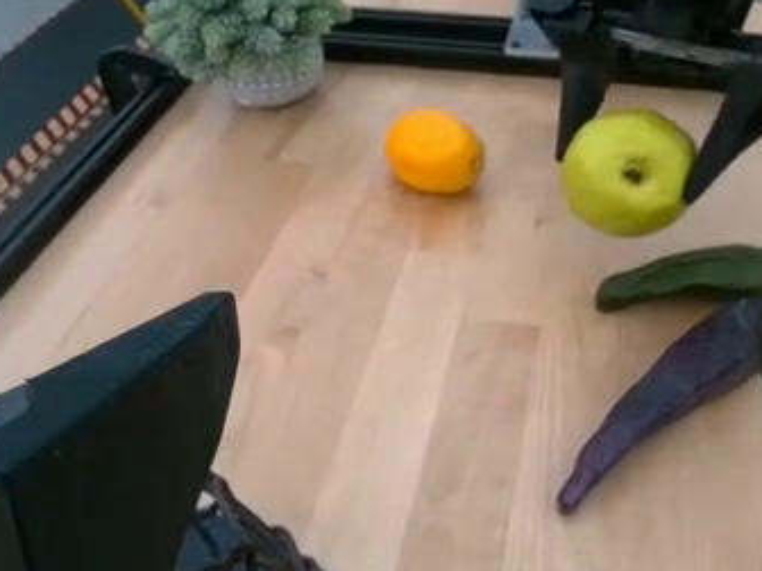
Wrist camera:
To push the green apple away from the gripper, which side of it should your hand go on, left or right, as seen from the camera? Left.
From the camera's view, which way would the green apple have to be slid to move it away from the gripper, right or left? Right.
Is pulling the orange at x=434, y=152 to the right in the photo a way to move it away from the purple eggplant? No.
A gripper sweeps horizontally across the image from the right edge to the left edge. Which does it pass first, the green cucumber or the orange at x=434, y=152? The green cucumber.
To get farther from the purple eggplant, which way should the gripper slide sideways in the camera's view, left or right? Left.
